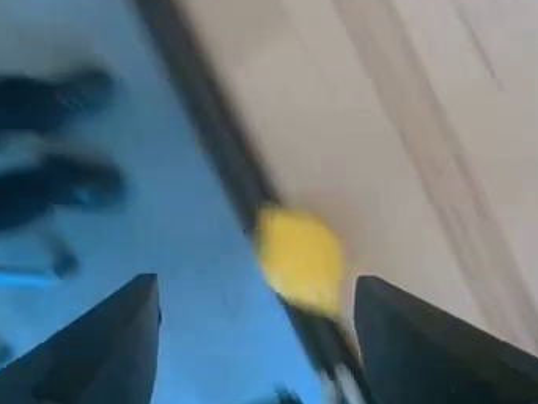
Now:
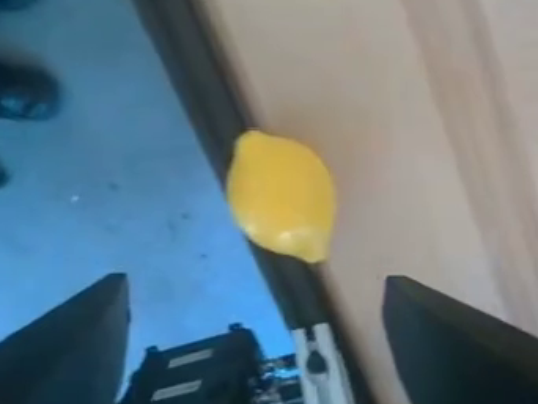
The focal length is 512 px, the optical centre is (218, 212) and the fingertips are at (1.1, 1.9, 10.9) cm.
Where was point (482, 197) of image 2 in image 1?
[469, 262]
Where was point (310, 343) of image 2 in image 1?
[334, 382]
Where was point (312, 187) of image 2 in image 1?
[324, 249]
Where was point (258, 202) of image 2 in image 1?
[282, 261]
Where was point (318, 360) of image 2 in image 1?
[341, 398]
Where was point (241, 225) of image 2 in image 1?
[269, 280]
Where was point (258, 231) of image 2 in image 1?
[282, 284]
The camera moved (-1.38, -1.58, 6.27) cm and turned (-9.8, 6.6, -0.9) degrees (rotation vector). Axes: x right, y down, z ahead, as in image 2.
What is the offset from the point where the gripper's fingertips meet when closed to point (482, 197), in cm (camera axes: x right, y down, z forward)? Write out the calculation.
Match in image 1: (469, 262)
Lens distortion: small
With the camera's turn undone = (469, 262) rotated by (9.8, -6.6, 0.9) degrees = (399, 177)
Shift in x = 399 − 482 = -83 px
Pixels from centre = 399 − 218 = 181 px
Depth = (focal length × move right − pixels from centre × move ahead) ÷ shift = (512 × (-1.38) − 181 × 6.27) ÷ (-83) = (-706.56 − 1134.87) ÷ (-83) = -1841.43 ÷ (-83) = 22.2 cm
Right of the camera = (x − centre x) × depth ÷ focal length = (482 − 218) × 22.2 ÷ 512 = 11.4 cm
Down from the camera = (y − centre y) × depth ÷ focal length = (197 − 212) × 22.2 ÷ 512 = -0.7 cm
From the fingertips = (right, down, depth) − fingertips = (11.4, -0.7, 22.2) − (1.1, 1.9, 10.9) = (10.3, -2.6, 11.3) cm
Would the fingertips close on that exact spot? no
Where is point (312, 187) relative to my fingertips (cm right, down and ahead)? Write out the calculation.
Match in image 1: (324, 249)
Lens distortion: small
With the camera's turn undone = (324, 249) rotated by (9.8, -6.6, 0.9) degrees = (264, 162)
Shift in x = 264 − 312 = -48 px
Pixels from centre = 264 − 218 = 46 px
Depth = (focal length × move right − pixels from centre × move ahead) ÷ shift = (512 × (-1.38) − 46 × 6.27) ÷ (-48) = (-706.56 − 288.42) ÷ (-48) = -994.98 ÷ (-48) = 20.7 cm
Right of the camera = (x − centre x) × depth ÷ focal length = (312 − 218) × 20.7 ÷ 512 = 3.8 cm
Down from the camera = (y − centre y) × depth ÷ focal length = (187 − 212) × 20.7 ÷ 512 = -1.0 cm
From the fingertips = (right, down, depth) − fingertips = (3.8, -1.0, 20.7) − (1.1, 1.9, 10.9) = (2.7, -2.9, 9.8) cm
Would the fingertips close on that exact spot? no
